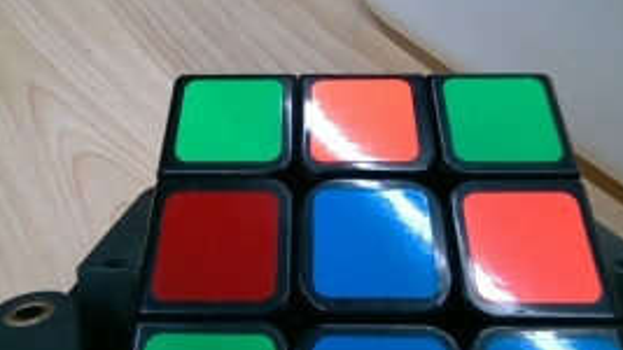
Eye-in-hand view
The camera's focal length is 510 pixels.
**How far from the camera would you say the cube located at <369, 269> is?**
It's about 6.6 cm away.

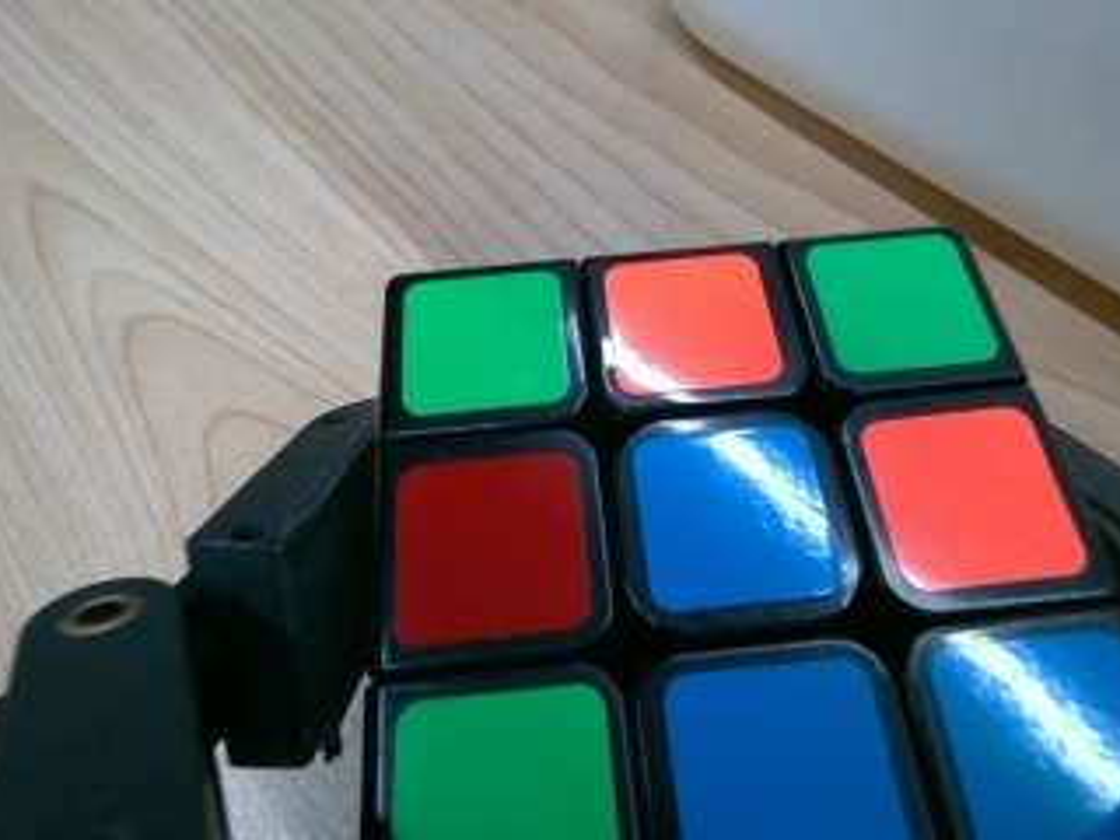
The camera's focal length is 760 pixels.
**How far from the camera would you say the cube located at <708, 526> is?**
It's about 5.6 cm away.

